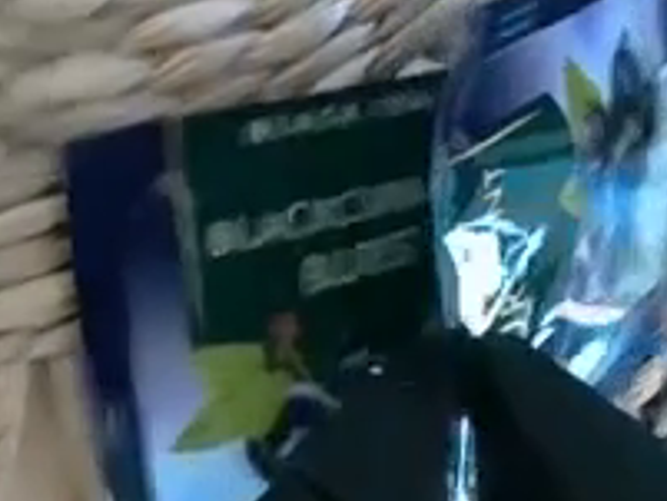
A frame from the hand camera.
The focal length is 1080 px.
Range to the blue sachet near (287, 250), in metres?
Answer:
0.118 metres.
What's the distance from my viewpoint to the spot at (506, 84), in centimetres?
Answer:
13.6 centimetres.
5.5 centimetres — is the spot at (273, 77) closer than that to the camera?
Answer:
No.
